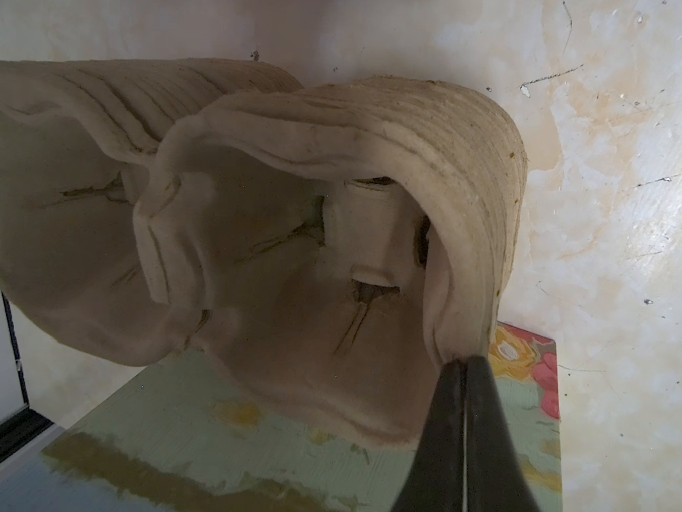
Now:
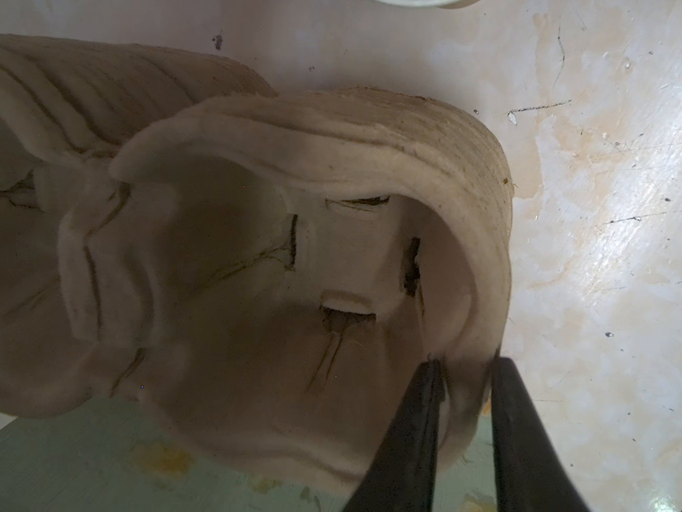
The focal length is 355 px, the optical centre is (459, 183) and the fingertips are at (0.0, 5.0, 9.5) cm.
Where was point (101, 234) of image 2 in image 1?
[159, 217]
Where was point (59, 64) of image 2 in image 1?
[123, 80]
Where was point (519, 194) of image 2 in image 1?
[537, 166]
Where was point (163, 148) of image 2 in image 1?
[186, 142]
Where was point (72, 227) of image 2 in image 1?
[139, 212]
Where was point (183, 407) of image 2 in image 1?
[237, 359]
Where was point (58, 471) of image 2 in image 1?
[161, 420]
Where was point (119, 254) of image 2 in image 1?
[173, 232]
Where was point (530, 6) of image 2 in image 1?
out of view
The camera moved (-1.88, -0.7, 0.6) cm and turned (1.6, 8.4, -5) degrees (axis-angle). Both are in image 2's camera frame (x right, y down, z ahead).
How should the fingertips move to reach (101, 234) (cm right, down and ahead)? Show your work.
Match in image 1: (159, 217)
Lens distortion: small
With the camera's turn undone = (159, 217) rotated by (-1.6, -8.4, 5) degrees = (53, 200)
Shift in x = 53 - 101 = -48 px
Pixels from centre = 53 - 459 = -406 px
Depth = (focal length · move right - pixels from centre · move ahead) / shift = (355 · (-1.88) - (-406) · 0.6) / (-48) = (-667.4 - (-243.6)) / (-48) = -423.8 / (-48) = 8.8 cm
Right of the camera = (x - centre x) · depth / focal length = (101 - 459) · 8.8 / 355 = -8.9 cm
Down from the camera = (y - centre y) · depth / focal length = (234 - 183) · 8.8 / 355 = 1.3 cm
Offset = (right, down, depth) - fingertips = (-8.9, 1.3, 8.8) - (0.0, 5.0, 9.5) = (-8.9, -3.7, -0.7) cm
Is that point where the fingertips would close? no
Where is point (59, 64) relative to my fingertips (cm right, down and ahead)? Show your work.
Match in image 1: (123, 80)
Lens distortion: small
With the camera's turn undone = (123, 80) rotated by (-1.6, -8.4, 5) degrees = (24, 38)
Shift in x = 24 - 59 = -35 px
Pixels from centre = 24 - 459 = -435 px
Depth = (focal length · move right - pixels from centre · move ahead) / shift = (355 · (-1.88) - (-435) · 0.6) / (-35) = (-667.4 - (-261)) / (-35) = -406.4 / (-35) = 11.6 cm
Right of the camera ≈ -13.1 cm
Down from the camera ≈ -3.6 cm
Offset = (right, down, depth) - fingertips = (-13.1, -3.6, 11.6) - (0.0, 5.0, 9.5) = (-13.1, -8.6, 2.1) cm
Is that point where the fingertips would close? no
